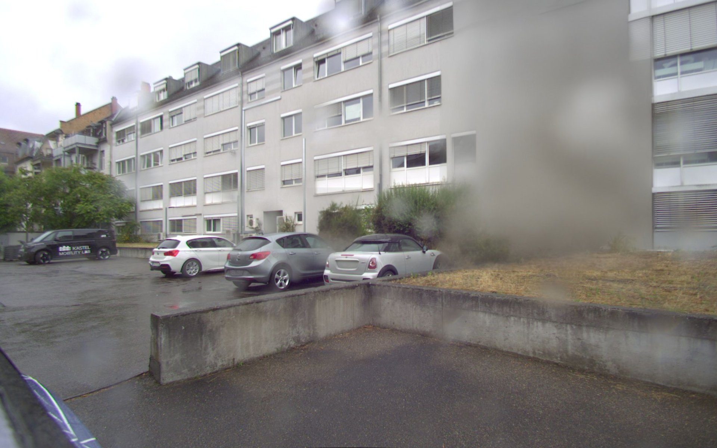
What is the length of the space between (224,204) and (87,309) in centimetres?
2046

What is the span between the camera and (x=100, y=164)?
1580 inches

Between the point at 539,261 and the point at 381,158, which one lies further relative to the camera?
the point at 381,158

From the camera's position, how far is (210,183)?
28.8m

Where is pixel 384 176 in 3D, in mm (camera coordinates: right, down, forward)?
(1626, -2350, 19574)

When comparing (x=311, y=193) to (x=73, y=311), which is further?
(x=311, y=193)

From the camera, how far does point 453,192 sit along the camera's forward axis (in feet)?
56.9

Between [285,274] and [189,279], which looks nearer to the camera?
[285,274]

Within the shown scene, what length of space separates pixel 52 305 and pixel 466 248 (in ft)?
38.0

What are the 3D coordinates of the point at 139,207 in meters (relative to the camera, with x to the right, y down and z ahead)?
(-20.28, -1.39, 35.31)

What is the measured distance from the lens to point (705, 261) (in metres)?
8.42

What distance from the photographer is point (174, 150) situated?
31907 millimetres

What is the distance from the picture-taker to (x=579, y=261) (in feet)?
29.1

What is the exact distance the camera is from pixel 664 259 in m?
9.01

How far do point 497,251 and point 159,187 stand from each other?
102 feet

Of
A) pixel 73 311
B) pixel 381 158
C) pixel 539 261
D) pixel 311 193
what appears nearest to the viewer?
pixel 73 311

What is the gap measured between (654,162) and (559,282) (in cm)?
1127

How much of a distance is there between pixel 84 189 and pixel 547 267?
37.1 meters

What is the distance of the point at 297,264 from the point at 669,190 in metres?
13.0

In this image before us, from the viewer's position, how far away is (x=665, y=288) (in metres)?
4.94

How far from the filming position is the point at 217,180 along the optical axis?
2832 cm

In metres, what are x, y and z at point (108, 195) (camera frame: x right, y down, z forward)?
(-21.73, -2.35, 33.04)

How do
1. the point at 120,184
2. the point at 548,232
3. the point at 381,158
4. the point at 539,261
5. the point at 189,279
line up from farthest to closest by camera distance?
the point at 120,184 > the point at 381,158 > the point at 548,232 > the point at 189,279 > the point at 539,261
